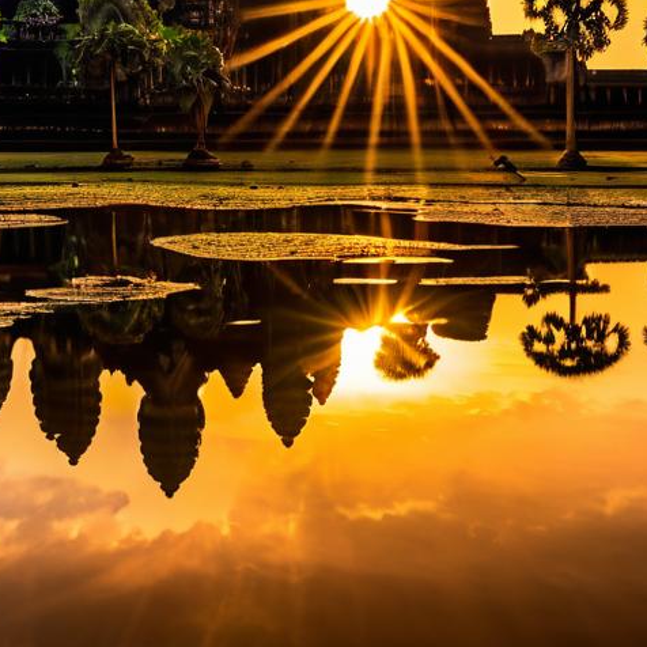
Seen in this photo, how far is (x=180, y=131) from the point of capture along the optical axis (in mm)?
58097

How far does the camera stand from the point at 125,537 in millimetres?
5643

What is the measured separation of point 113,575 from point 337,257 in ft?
40.4

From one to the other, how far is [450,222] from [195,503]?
59.9ft

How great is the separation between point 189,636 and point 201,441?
278 cm

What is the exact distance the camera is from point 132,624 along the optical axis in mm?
4675

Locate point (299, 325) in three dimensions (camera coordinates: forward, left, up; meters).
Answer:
(11.57, 0.25, -0.01)

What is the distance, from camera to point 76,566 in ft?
17.2

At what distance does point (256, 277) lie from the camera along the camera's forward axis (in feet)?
49.1

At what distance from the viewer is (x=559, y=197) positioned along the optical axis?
105 feet

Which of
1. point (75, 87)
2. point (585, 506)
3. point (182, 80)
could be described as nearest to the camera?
point (585, 506)

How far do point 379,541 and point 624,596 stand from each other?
45.7 inches

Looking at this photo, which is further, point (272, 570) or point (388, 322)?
point (388, 322)

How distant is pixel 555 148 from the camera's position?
60082 mm

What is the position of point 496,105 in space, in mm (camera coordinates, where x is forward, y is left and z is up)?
(67595, -10470, 13273)

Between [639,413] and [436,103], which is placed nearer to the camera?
[639,413]

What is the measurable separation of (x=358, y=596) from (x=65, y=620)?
1.28 m

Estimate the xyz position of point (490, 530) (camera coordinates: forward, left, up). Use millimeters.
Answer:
(5939, -829, -1039)

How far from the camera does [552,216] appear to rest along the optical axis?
996 inches

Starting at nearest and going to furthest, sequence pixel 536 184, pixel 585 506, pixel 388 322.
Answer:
pixel 585 506 < pixel 388 322 < pixel 536 184

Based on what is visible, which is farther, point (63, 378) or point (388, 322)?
point (388, 322)

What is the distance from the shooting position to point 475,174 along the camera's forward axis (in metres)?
44.6

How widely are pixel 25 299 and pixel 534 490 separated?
791cm
